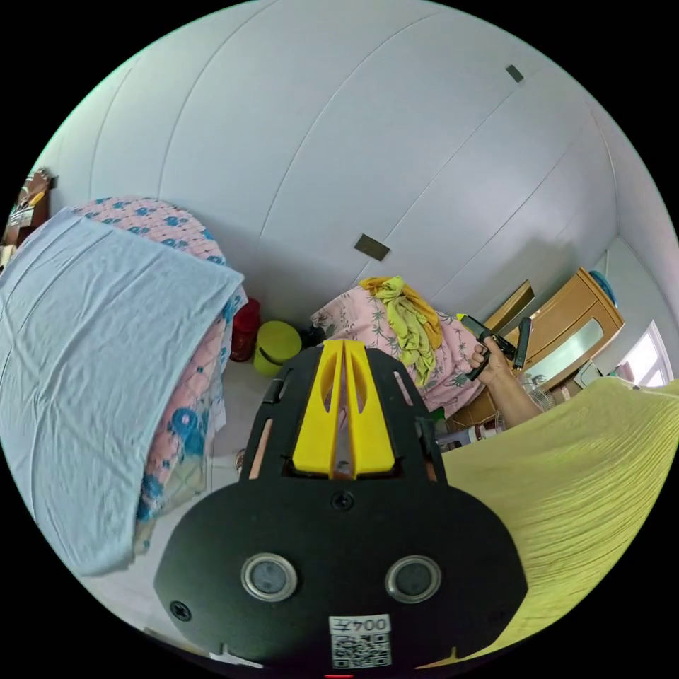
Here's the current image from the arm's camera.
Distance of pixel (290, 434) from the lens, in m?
about 0.069 meters
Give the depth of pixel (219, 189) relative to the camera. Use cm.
about 58.9 centimeters
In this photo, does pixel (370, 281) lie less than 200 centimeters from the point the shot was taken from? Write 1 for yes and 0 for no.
1
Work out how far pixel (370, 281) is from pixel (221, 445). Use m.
about 1.325 meters
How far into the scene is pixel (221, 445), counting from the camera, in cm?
about 102.6 centimeters
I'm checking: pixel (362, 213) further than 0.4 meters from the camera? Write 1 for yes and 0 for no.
1
